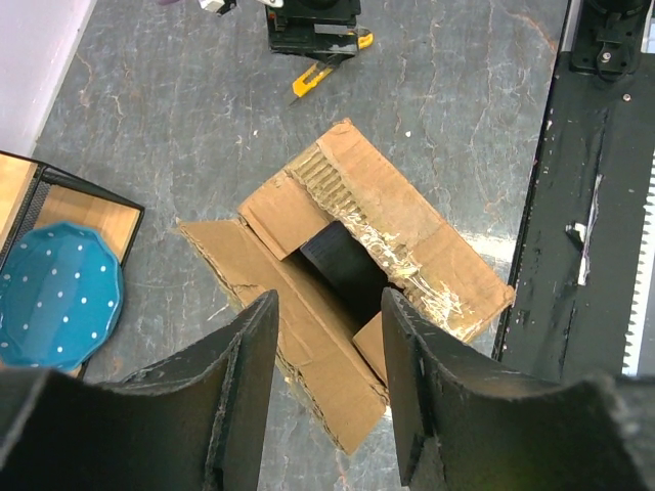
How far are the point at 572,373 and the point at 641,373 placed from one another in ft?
0.210

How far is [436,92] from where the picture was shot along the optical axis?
1.658 ft

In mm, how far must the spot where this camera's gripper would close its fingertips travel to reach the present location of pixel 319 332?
103

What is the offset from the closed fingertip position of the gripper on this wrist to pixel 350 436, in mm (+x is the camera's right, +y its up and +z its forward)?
(10, -78, 55)

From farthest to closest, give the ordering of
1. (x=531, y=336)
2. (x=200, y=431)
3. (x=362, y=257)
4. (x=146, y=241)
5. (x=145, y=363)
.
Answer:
(x=146, y=241) → (x=145, y=363) → (x=531, y=336) → (x=362, y=257) → (x=200, y=431)

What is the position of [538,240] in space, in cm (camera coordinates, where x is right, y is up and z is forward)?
(22.9, 0.7, 44.5)

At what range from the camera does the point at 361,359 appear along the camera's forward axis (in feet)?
0.851

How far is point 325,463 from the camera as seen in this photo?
0.442 meters

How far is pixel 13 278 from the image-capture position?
0.538m

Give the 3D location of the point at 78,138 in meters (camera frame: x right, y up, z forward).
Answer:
(-0.386, 0.164, 0.601)

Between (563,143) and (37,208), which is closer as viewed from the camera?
(563,143)

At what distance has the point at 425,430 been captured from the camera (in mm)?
79

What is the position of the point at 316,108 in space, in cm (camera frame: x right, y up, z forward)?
(-2.2, 18.4, 53.3)

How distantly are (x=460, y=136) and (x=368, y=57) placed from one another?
166 mm

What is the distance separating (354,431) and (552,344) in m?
0.307

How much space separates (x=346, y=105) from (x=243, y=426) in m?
0.490

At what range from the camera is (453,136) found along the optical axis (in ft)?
1.607

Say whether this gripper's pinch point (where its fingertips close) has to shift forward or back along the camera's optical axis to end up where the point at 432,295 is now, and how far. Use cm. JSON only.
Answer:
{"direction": "forward", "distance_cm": 9.6}

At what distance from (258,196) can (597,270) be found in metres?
0.371

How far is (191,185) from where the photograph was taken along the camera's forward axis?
0.546 meters

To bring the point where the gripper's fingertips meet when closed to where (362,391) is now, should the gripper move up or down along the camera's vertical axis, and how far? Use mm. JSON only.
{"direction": "down", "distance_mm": 65}

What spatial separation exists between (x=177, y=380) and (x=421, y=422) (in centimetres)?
4.9

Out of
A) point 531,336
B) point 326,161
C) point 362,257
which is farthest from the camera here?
point 531,336

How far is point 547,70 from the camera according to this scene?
48.4cm

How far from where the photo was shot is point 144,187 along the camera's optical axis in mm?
560

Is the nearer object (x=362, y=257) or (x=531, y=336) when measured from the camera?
(x=362, y=257)

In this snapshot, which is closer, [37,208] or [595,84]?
[595,84]
